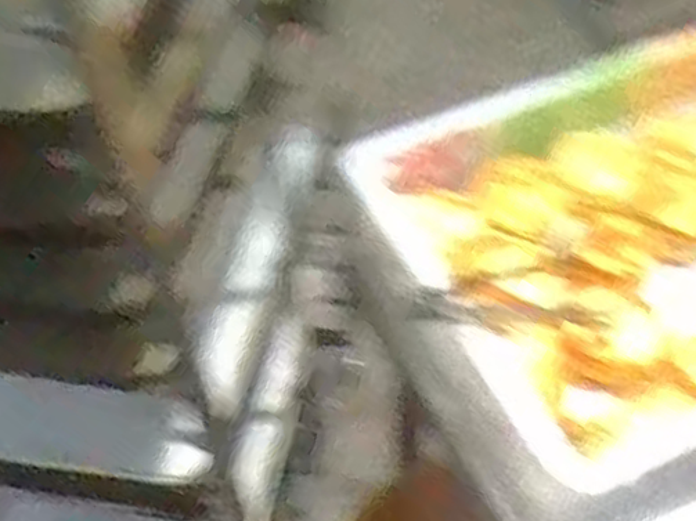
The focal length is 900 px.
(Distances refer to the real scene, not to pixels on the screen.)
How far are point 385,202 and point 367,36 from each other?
5.724 ft

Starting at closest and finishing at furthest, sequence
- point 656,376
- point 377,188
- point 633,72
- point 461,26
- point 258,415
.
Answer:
1. point 656,376
2. point 377,188
3. point 633,72
4. point 258,415
5. point 461,26

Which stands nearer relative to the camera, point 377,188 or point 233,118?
point 377,188

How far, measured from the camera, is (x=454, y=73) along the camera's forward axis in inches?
102.12

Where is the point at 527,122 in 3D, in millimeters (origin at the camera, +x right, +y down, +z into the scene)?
(194, -146, 965)

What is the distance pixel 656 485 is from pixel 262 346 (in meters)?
0.714

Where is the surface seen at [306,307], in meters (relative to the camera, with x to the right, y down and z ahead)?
(-0.059, 0.071, 1.317)

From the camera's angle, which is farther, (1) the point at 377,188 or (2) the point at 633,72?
(2) the point at 633,72

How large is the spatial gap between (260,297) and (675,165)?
592mm

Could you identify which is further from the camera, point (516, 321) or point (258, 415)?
point (258, 415)

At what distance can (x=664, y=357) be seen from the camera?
2.663 ft

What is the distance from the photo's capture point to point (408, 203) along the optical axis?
91.6cm

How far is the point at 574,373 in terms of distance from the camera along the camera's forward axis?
79.6 centimetres

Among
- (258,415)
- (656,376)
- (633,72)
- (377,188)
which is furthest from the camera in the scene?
(258,415)

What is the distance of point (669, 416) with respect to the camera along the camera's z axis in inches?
27.81

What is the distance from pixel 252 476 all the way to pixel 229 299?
1.033 ft

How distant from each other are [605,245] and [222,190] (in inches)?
19.38

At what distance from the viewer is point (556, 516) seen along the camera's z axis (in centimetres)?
71.9

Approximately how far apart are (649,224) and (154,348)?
0.647 m

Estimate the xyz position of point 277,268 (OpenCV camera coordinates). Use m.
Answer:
(-0.097, 0.014, 1.278)

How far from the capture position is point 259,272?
126.5 cm

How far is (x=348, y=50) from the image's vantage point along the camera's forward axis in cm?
256.4

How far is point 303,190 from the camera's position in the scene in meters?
1.225
